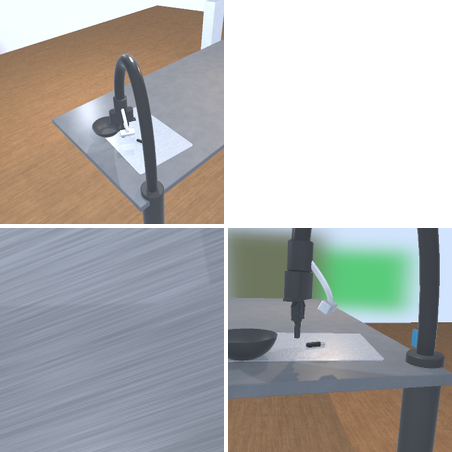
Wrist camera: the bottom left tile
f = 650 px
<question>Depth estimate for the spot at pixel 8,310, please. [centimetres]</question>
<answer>12.2 cm</answer>
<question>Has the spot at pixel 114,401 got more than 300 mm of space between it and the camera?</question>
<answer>no</answer>
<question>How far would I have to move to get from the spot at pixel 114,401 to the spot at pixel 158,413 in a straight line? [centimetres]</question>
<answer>1.0 cm</answer>
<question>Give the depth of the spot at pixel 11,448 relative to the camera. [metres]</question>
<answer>0.140 m</answer>
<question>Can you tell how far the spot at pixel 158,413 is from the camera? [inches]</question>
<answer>5.5 in</answer>
